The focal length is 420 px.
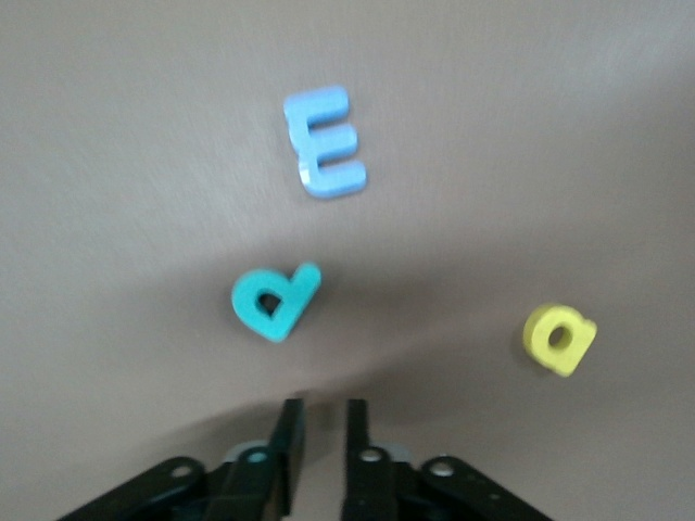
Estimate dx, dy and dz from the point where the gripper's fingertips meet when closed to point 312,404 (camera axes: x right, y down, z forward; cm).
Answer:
(-0.5, -0.6, 0.4)

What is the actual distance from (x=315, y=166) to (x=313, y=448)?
4.40 inches

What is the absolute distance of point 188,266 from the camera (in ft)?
0.522

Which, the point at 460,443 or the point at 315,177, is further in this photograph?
the point at 460,443

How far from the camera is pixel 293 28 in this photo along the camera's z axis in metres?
0.156

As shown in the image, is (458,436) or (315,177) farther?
(458,436)

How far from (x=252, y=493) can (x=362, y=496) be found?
2.5cm

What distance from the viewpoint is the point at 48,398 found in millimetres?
158

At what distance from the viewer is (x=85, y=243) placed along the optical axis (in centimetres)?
15.5

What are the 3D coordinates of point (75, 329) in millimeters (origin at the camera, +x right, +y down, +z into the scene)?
(-103, 24, 157)

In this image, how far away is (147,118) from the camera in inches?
6.04

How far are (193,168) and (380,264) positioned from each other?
8.0 centimetres

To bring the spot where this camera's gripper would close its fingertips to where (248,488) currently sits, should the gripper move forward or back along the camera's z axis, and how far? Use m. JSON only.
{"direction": "back", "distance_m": 0.065}

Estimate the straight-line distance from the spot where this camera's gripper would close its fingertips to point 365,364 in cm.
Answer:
2.8

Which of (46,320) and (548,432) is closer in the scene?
(46,320)

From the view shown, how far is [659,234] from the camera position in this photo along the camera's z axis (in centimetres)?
17.9

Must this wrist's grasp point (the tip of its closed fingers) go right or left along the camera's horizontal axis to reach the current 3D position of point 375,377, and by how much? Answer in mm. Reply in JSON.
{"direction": "right", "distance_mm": 20}

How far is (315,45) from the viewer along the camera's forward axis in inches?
6.21

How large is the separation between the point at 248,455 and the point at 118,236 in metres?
0.094

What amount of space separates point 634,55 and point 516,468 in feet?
0.590

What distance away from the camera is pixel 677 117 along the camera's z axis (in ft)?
0.576

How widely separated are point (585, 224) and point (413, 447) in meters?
0.118

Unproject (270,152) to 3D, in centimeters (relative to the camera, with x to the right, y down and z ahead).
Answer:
(-3.0, -4.3, 15.9)

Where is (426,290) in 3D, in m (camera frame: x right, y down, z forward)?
(0.030, 0.010, 0.170)

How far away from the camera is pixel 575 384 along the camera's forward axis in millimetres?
180
